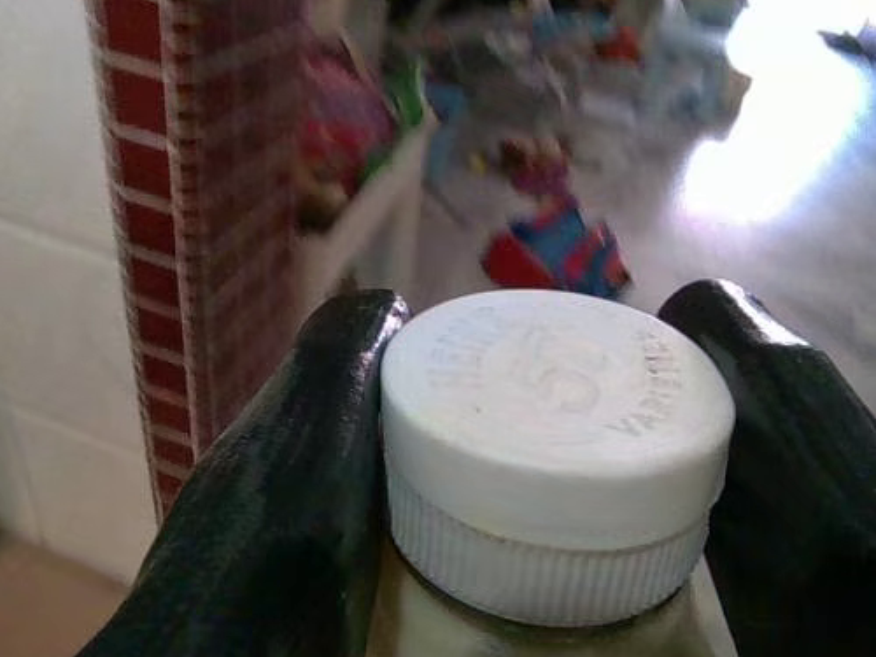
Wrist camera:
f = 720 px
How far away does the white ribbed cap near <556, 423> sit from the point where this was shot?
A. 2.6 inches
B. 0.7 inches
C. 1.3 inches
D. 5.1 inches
A.
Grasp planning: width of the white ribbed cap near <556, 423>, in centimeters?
3.2 centimeters
